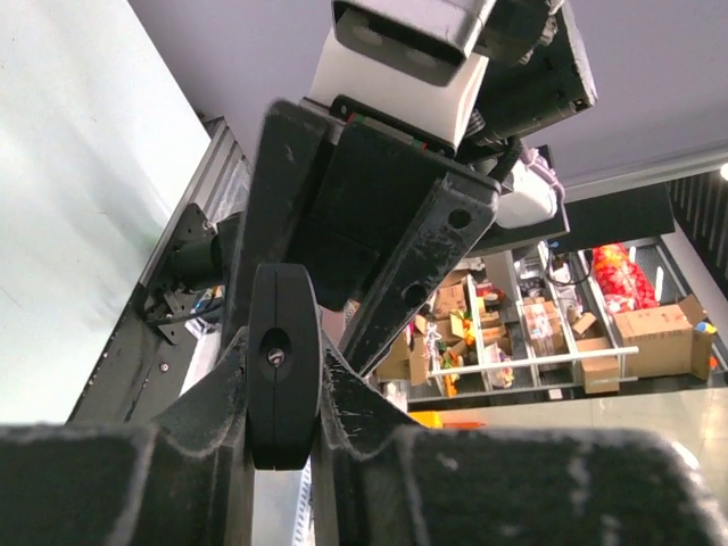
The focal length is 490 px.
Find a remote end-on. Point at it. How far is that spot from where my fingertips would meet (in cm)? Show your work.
Where the fingertips would meet: at (287, 336), depth ≈ 14.9 cm
Remote end-on: at (282, 398), depth ≈ 8.8 cm
Forward = object depth - fingertip depth = 8.8 - 14.9 = -6.1 cm
Right of the fingertips ≈ 0.0 cm
Down from the fingertips ≈ 0.4 cm
Straight-line distance = √(forward² + right² + down²) = √((-6.1)² + 0.0² + 0.4²) = 6.1 cm
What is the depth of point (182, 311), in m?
0.600
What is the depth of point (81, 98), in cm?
52.9
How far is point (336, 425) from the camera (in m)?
0.075
